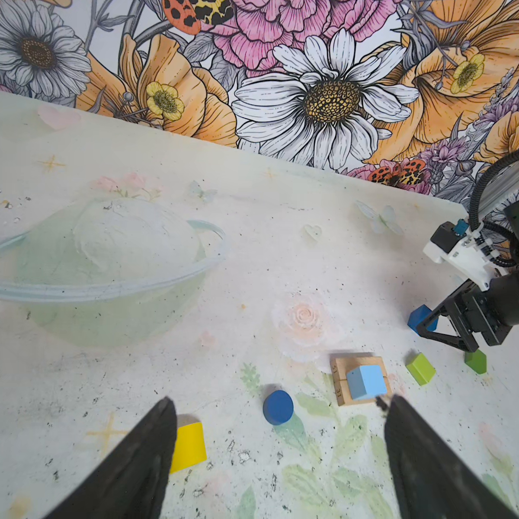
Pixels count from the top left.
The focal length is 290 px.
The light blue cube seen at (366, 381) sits 33cm from the camera.
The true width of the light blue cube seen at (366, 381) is 4cm.
